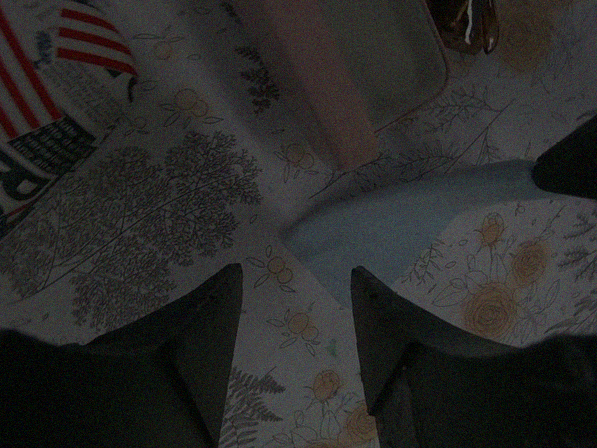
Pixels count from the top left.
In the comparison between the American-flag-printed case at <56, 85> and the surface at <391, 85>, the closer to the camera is the American-flag-printed case at <56, 85>.
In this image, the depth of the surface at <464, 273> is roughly 22.7 cm.
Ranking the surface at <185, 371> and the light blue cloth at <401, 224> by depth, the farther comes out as the light blue cloth at <401, 224>.
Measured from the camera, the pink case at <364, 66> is 19.4 cm away.
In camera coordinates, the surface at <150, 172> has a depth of 17.8 cm.
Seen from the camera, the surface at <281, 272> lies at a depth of 20.0 cm.
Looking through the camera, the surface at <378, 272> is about 21.3 cm away.
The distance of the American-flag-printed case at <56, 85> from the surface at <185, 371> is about 11.8 cm.
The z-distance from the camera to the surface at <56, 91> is 13.2 cm.
